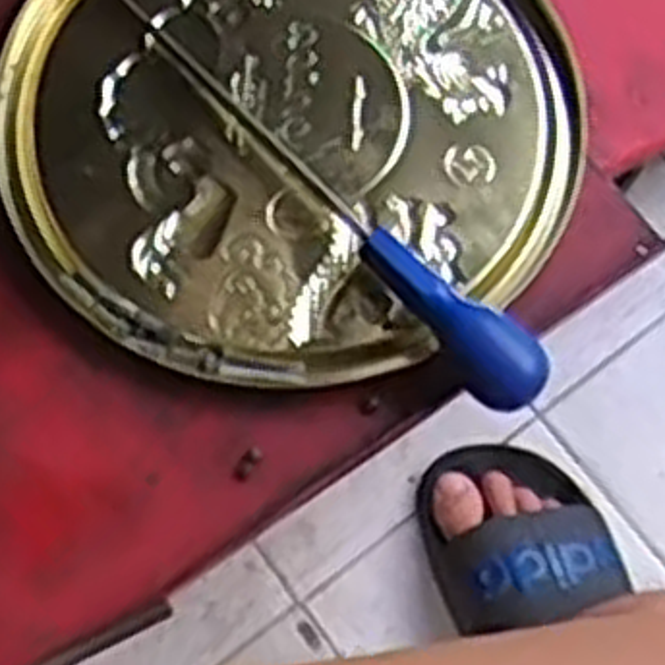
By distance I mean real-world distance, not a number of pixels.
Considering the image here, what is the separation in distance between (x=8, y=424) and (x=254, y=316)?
0.366 feet

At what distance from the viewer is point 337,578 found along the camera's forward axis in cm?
88.3

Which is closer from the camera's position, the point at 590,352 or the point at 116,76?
the point at 116,76

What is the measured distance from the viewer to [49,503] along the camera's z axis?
1.861 feet

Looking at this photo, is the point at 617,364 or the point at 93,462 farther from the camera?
the point at 617,364

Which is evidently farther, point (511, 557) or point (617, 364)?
point (617, 364)

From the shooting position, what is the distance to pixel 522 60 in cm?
63.8

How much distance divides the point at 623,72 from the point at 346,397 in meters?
0.428

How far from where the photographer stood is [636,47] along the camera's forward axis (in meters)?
0.925

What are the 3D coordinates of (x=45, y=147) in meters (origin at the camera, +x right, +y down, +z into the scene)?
(-0.130, -0.084, 0.620)

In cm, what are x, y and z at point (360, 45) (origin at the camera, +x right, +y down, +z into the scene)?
(1.3, -13.5, 64.2)

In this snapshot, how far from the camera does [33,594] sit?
561mm

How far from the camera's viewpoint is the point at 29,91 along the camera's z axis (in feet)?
2.064

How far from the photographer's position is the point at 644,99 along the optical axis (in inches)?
35.38

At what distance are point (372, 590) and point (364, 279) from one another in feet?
1.098

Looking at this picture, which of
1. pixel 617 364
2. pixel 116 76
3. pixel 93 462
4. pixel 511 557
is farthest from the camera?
pixel 617 364

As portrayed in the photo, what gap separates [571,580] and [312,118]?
0.351 meters

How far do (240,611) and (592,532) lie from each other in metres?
0.222

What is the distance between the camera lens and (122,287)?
1.954 feet

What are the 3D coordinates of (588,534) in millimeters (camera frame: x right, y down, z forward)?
(155, 121, 855)

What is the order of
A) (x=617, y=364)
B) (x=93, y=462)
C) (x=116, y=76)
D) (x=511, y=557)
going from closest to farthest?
1. (x=93, y=462)
2. (x=116, y=76)
3. (x=511, y=557)
4. (x=617, y=364)

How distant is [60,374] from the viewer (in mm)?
583

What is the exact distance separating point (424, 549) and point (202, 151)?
14.18 inches
